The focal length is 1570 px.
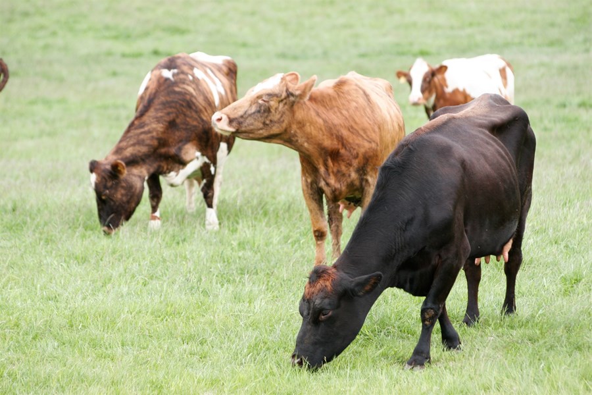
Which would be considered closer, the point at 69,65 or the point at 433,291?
the point at 433,291

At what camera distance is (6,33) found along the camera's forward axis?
5350cm

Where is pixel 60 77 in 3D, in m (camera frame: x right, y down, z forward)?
(-6.33, -3.23, 42.22)

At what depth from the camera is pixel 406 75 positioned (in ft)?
86.2

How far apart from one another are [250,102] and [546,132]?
552 inches

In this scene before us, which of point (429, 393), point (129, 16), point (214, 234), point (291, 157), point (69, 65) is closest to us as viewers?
point (429, 393)

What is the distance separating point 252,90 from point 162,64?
5341mm

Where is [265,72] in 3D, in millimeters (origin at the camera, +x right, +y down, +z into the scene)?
(-829, -3397, 42500)

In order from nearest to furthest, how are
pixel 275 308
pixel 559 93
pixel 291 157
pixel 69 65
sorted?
pixel 275 308, pixel 291 157, pixel 559 93, pixel 69 65

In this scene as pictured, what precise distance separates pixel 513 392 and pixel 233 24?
159 ft

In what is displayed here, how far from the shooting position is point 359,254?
9359 millimetres

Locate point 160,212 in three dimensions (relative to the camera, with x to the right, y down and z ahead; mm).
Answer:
(-1618, 177, 18766)

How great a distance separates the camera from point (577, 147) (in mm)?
23187

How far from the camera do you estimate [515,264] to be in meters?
11.6

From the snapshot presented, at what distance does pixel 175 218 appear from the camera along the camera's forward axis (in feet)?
59.4

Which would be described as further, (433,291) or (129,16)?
(129,16)

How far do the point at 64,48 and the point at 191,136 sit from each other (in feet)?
111

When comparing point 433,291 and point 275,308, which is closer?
point 433,291

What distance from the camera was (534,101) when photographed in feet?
102

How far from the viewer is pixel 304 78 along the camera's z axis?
39.8 metres

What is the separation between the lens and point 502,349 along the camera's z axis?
1004 centimetres

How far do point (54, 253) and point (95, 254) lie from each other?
38 cm

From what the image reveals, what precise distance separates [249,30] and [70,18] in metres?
7.29
